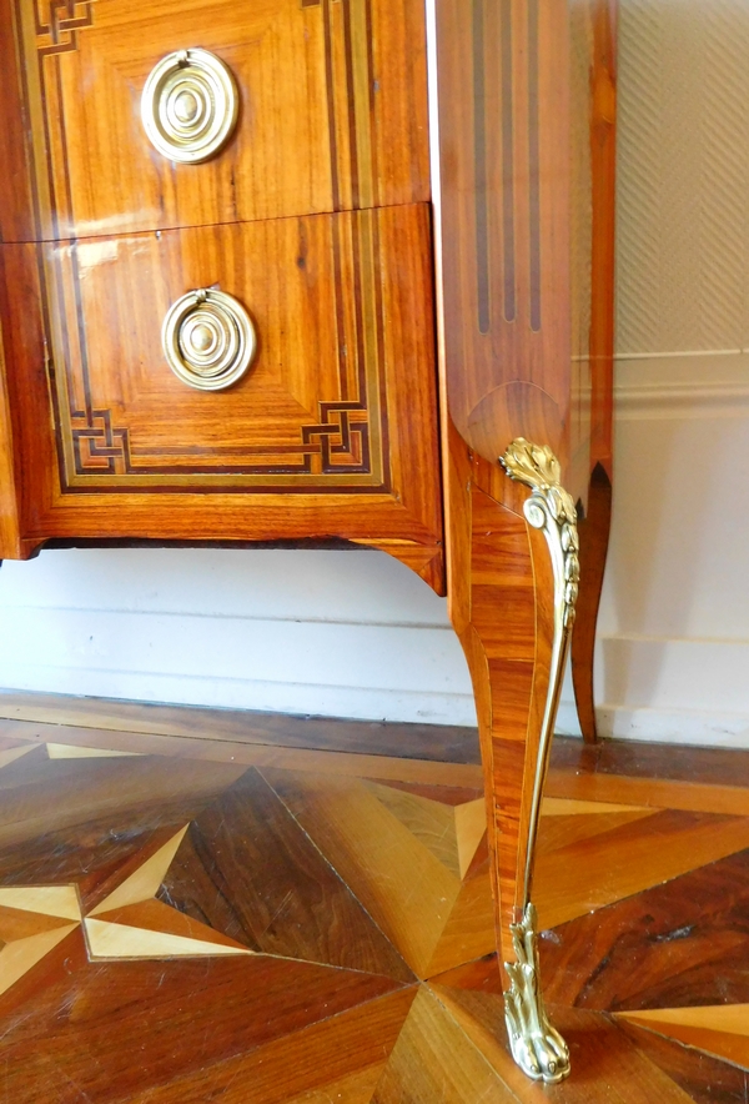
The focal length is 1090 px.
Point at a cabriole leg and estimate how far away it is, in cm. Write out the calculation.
Pixel: (517, 707)
Opposite edges: (517, 442), (532, 1077)
Apparent size = √((532 - 517)² + (1077 - 442)²) = 635 px
True size ≈ 38.0 cm
Distance = focal length · true size / apparent size = 1090 · 38.0 / 635 = 65.2 cm
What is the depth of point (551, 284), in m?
0.67
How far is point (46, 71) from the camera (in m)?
0.71
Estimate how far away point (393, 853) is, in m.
0.94
